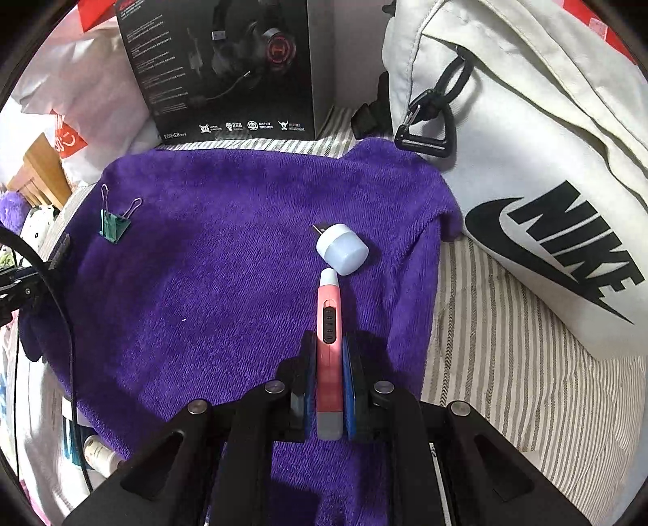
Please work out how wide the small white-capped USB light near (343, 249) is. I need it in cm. 2.2 centimetres
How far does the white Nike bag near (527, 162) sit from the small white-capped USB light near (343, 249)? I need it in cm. 10.9 centimetres
